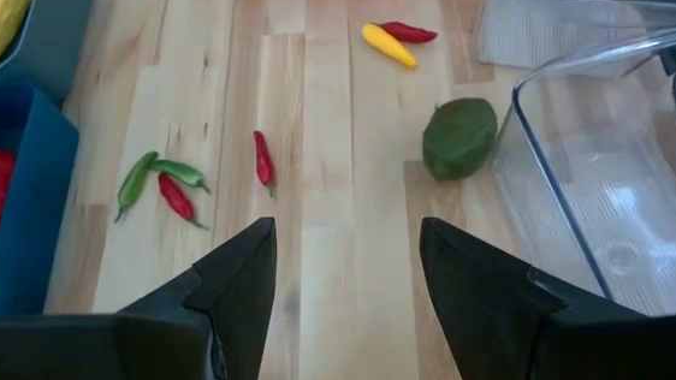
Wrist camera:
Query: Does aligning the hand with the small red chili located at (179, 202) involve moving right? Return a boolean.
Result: False
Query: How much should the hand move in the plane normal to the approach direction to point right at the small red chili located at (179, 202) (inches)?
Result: Go 5.0 inches left and 3.4 inches down.
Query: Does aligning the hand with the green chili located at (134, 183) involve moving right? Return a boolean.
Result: False
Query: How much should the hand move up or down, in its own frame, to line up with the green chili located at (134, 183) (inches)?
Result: You'd move 3.0 inches down.
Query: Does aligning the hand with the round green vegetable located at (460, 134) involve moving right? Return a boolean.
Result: True
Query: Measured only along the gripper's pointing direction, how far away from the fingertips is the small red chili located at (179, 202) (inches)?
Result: Something like 8.2 inches.
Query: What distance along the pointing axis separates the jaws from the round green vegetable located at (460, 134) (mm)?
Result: Approximately 192 millimetres.
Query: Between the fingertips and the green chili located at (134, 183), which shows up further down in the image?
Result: In the image, the fingertips appear further down.
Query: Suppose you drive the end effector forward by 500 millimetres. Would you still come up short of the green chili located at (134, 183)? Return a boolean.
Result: False
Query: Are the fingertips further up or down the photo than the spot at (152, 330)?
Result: The fingertips are further up in the photo.
